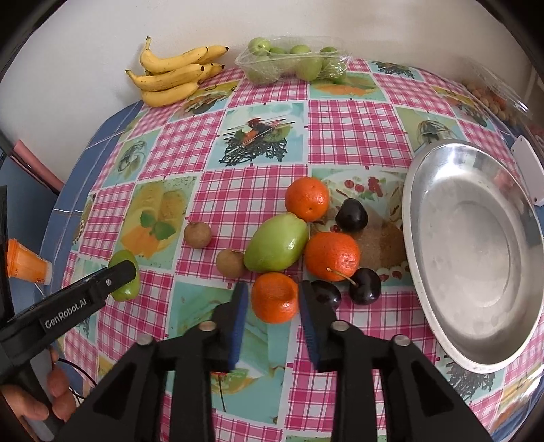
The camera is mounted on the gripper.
How far into the scene is point x=226, y=335, counting from the camera?
75mm.
What's the depth to point x=156, y=120?
329mm or so.
Quick one: depth of point x=285, y=338?
Maybe 149mm.
Checking: how far is point x=178, y=137 from my camera right now?
The camera is 279mm from point x=178, y=137.
Check whether the distance from the camera to point x=345, y=323 exceeds 30mm.
yep
